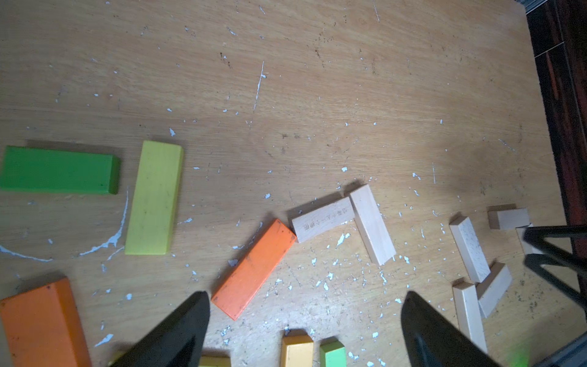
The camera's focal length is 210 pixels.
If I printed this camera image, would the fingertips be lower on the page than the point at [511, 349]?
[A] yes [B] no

[B]

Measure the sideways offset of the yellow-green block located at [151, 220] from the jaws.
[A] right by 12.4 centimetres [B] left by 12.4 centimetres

[B]

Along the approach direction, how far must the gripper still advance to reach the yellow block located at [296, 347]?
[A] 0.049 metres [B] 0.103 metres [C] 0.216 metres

[A]

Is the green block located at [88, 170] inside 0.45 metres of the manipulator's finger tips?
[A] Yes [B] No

[A]

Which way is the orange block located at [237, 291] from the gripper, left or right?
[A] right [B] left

[B]

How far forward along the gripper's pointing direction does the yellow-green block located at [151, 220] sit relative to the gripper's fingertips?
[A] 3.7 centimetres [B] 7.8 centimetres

[B]

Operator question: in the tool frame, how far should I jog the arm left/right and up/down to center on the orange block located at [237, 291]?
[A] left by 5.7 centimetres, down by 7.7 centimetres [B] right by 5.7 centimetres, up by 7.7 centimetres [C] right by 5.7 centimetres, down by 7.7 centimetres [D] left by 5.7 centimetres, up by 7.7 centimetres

[A]

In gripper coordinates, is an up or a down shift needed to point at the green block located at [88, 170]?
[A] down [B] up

[B]

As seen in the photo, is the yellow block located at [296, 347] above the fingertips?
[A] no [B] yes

[A]

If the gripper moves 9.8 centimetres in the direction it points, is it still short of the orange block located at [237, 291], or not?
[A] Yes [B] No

[B]

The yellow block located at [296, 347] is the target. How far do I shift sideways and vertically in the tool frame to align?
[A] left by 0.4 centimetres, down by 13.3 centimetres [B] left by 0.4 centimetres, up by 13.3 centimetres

[A]

